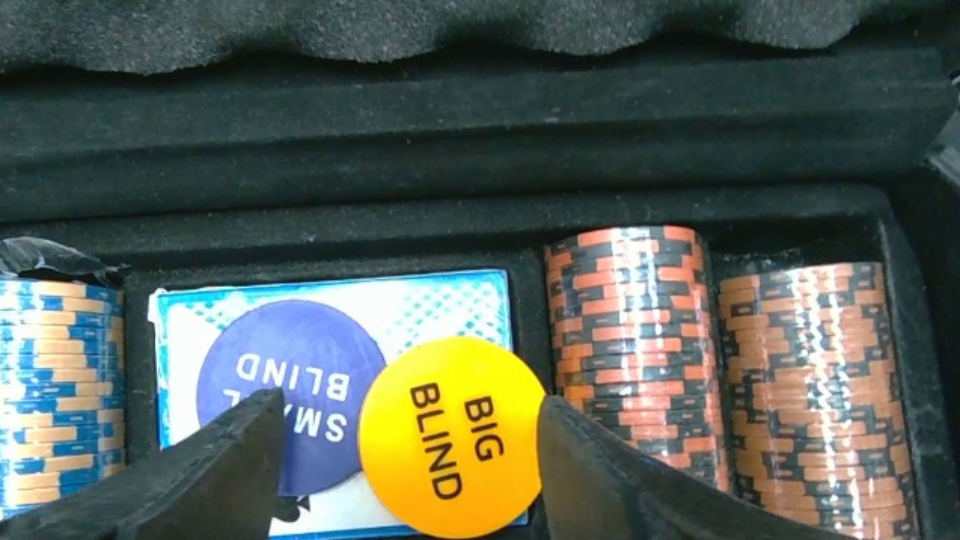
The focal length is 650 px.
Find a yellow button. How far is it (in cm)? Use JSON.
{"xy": [449, 414], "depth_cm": 15.8}
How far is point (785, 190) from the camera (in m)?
0.16
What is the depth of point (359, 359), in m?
0.16
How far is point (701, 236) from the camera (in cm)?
16.8
